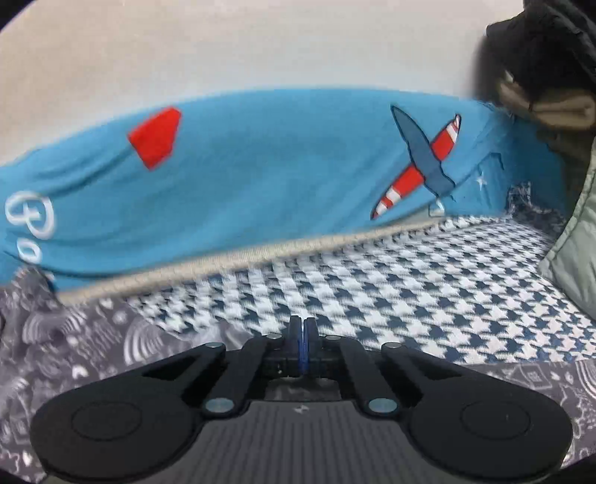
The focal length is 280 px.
- Point <379, 213> is how far from the camera?
(A) 29.5cm
(B) 45.0cm
- A
- The houndstooth cover located at <428, 279> is how far from the camera?
(A) 4.9cm
(B) 22.2cm
(C) 10.4cm
(D) 2.3cm
- B
- Point <508, 127> is how far from the camera?
(A) 31.8cm
(B) 16.9cm
- A
- Point <379, 28> is how far from the camera?
(A) 13.3cm
(B) 19.6cm
(C) 28.9cm
- C
